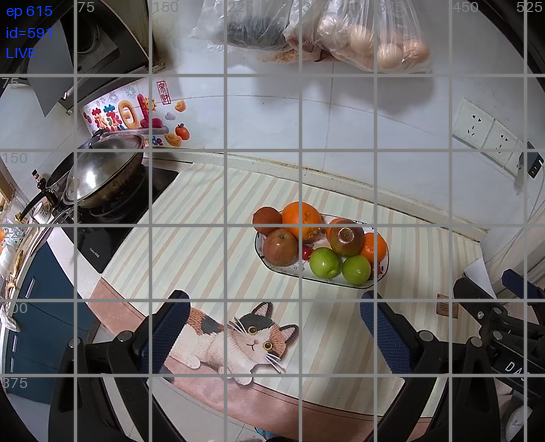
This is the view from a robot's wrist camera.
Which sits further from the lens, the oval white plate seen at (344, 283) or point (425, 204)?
point (425, 204)
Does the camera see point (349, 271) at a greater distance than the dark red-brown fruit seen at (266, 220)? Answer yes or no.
no
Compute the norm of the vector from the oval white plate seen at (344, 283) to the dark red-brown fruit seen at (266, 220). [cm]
18.4
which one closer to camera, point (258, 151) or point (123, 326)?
point (123, 326)
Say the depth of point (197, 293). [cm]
37.9
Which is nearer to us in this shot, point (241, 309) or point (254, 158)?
point (241, 309)
